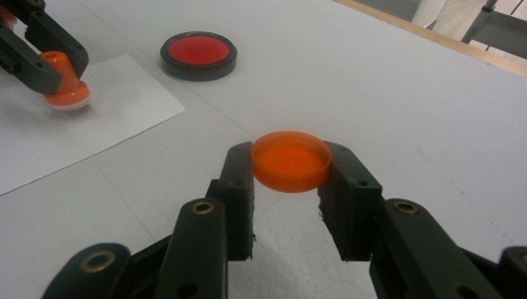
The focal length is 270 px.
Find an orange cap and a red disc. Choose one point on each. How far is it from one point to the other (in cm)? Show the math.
Orange cap: at (70, 99), depth ≈ 17.6 cm
Red disc: at (198, 49), depth ≈ 24.9 cm
Gap across the image ≈ 8.9 cm
Depth gap = 24.9 - 17.6 = 7.3 cm
Straight-line distance = √(gap across the image² + depth gap²) = √(8.9² + 7.3²) = 11.5 cm
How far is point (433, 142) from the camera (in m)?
0.210
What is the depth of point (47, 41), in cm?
18.0
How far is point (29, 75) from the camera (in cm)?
15.8
